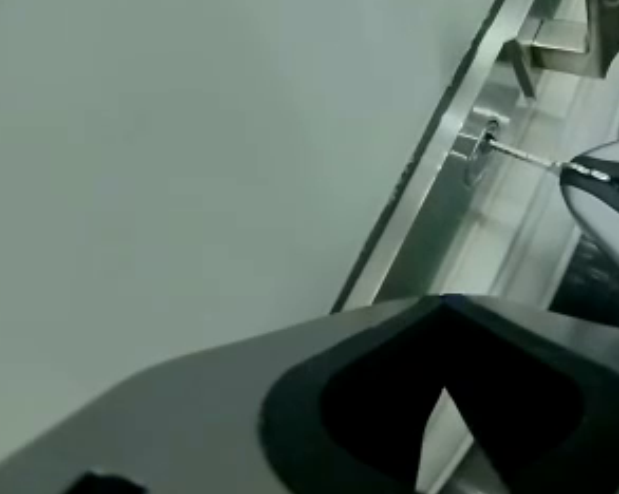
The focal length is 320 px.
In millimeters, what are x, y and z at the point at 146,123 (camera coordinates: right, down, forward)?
(-40, -26, 74)

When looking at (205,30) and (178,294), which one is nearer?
(205,30)

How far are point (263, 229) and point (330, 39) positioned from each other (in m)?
0.063

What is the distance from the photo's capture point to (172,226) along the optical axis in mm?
91

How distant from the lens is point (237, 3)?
0.218 feet

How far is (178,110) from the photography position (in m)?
0.076

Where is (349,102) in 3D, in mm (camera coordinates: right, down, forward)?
(11, -48, 100)

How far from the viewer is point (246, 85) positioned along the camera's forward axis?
0.264 feet

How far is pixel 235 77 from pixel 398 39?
0.061m

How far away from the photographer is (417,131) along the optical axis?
0.127 meters

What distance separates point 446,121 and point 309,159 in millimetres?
70

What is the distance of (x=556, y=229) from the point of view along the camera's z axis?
196 millimetres

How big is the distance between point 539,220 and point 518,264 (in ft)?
0.116

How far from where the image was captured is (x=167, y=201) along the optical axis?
0.087 m

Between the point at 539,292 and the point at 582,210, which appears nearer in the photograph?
the point at 582,210

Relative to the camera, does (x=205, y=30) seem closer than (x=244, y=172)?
Yes

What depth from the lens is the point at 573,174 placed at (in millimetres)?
99

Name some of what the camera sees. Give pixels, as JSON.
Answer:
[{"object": "key", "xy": [529, 157]}]
